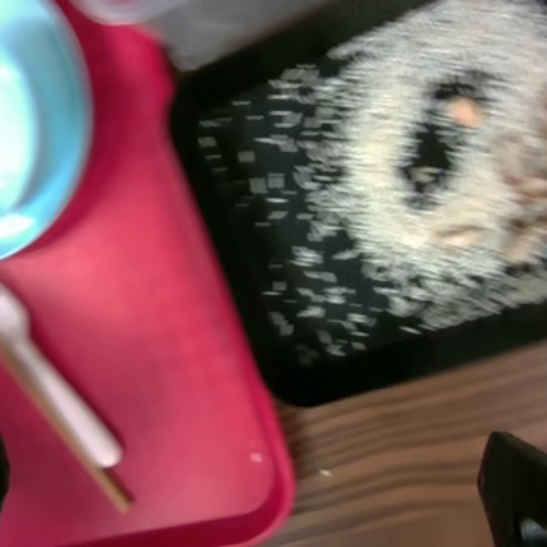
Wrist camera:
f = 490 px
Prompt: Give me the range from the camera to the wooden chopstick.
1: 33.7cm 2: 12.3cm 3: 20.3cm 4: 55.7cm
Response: 1

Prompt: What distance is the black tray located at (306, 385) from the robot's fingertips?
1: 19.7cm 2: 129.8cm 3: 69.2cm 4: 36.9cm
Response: 1

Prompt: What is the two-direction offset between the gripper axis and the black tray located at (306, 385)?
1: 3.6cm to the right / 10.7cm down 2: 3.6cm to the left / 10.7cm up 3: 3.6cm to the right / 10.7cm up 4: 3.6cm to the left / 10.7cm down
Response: 1

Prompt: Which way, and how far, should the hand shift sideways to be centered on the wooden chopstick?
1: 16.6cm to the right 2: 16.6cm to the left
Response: 2

